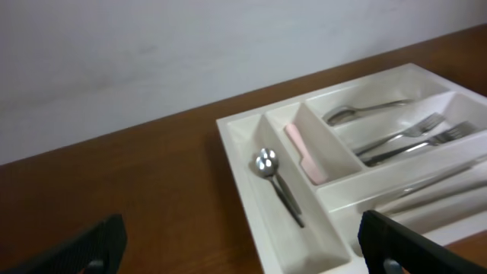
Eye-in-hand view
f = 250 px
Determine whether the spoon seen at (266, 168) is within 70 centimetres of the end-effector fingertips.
yes
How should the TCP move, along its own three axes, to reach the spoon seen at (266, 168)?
3.7 centimetres right, then 15.7 centimetres down, then 27.9 centimetres forward
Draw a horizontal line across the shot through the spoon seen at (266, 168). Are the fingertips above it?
no
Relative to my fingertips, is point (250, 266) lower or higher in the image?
lower
